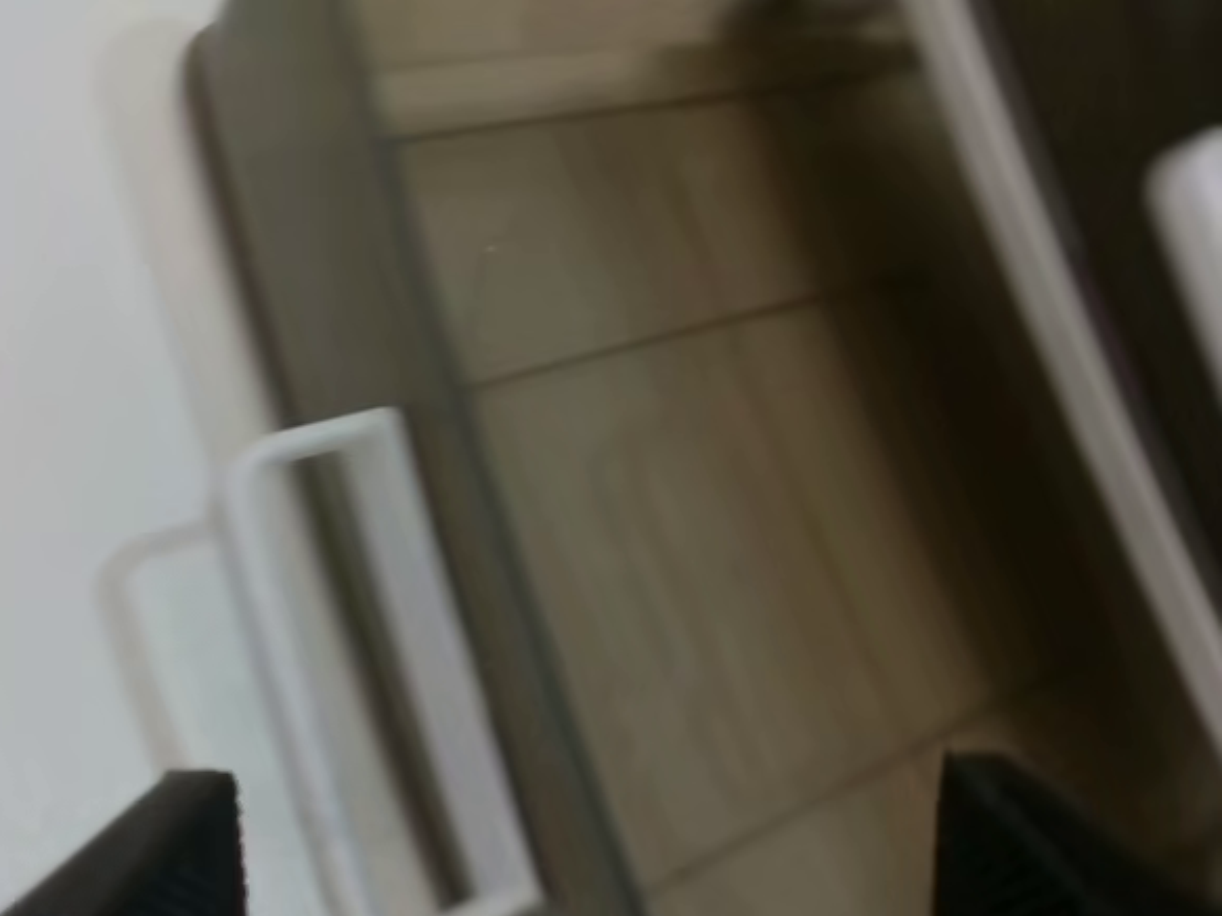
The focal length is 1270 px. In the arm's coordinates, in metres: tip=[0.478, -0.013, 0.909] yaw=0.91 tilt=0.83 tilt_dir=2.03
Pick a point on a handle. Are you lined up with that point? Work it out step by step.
Handle: at (367, 441)
Where the gripper would land, going straight down: (168, 892)
Gap right in the picture: about 0.015 m
Gap up in the picture: about 0.079 m
Picture right, in the arm's axes = (cos(yaw), sin(yaw)) = (cos(0.91), sin(0.91)) = (0.614, 0.790)
Picture up, in the arm's axes = (-sin(yaw), cos(yaw)) = (-0.790, 0.614)
Move = gap right * picture right + gap up * picture up = 0.015 * (0.614, 0.790) + 0.079 * (-0.790, 0.614) = (-0.053, 0.060) m
Goal = tip + move = (0.478, -0.013) + (-0.053, 0.060) = (0.425, 0.047) m
Distance to move = sqrt((-0.053)^2 + 0.060^2) = 0.080 m
Lined up (within 0.02 m)? 0.080 >= 0.02, so no
